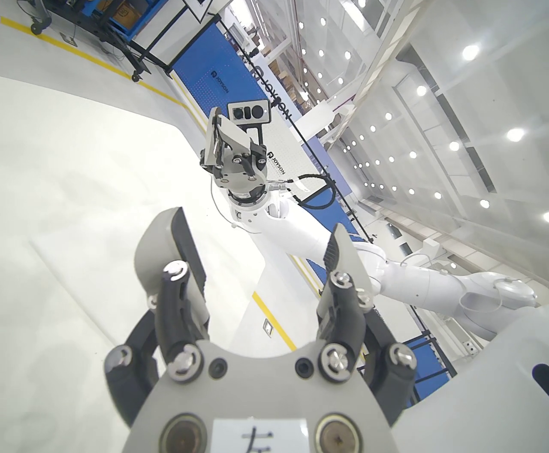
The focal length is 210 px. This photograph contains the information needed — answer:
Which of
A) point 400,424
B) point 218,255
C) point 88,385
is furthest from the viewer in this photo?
point 218,255

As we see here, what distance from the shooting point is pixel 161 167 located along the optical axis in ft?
1.654

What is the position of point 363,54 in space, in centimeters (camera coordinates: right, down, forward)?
(200.7, -356.2, 401.6)

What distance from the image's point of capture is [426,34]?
278.8cm

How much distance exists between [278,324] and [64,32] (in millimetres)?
3161

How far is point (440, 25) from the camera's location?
2.523m

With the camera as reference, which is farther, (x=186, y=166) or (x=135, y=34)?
(x=135, y=34)

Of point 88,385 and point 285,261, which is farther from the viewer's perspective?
point 285,261

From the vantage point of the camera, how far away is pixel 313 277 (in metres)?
3.499

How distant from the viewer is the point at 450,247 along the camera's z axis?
4.863 meters

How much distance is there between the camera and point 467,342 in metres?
3.449

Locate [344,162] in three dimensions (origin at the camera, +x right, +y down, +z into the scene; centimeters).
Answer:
(237.2, -193.6, 616.9)

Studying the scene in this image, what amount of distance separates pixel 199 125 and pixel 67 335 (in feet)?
11.088

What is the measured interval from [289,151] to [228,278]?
284.7 cm

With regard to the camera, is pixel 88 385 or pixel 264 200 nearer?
pixel 88 385

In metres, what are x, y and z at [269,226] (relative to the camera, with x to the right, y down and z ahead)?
(0.005, 0.000, 0.394)

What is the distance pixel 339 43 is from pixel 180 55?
12.299ft

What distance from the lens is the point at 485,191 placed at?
3663 mm

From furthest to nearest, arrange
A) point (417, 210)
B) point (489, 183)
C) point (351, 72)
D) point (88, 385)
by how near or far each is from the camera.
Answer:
1. point (417, 210)
2. point (351, 72)
3. point (489, 183)
4. point (88, 385)

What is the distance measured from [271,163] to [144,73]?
6.370ft

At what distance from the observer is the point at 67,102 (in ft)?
1.144

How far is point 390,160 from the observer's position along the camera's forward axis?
18.858ft

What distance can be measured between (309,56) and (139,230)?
23.484 ft
